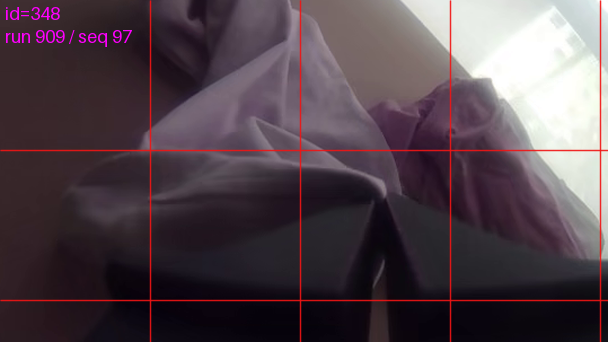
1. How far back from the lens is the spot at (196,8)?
about 12.4 inches
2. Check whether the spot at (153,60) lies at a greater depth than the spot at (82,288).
yes
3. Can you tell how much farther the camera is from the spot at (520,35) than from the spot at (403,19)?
about 3.2 inches
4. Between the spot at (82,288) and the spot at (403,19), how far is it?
about 20.9 inches
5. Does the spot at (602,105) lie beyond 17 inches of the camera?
yes
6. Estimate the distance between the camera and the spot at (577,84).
about 23.0 inches
